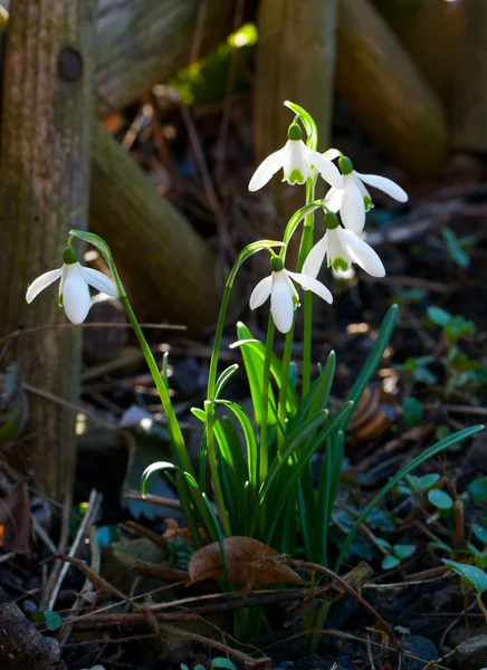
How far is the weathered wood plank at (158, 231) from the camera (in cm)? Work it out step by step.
Opposite edges: (94, 122), (207, 327)
Actual size ≈ 12.5 cm
Apparent size = √((207 - 94)² + (327 - 122)²) = 234 px
Focal length ≈ 2500 px
Distance = focal length · actual size / apparent size = 2500 · 12.5 / 234 = 133.5 cm
